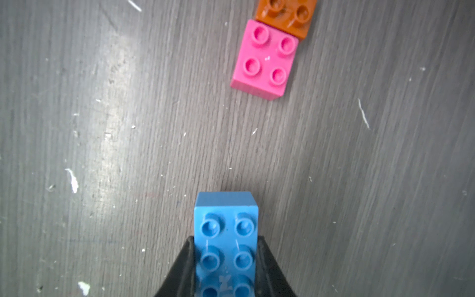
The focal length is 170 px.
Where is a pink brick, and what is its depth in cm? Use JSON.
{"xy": [266, 56], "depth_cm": 9.5}
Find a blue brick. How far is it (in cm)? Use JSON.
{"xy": [226, 211], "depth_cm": 7.6}
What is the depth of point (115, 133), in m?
0.110
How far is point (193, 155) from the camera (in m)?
0.117
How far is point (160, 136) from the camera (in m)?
0.113
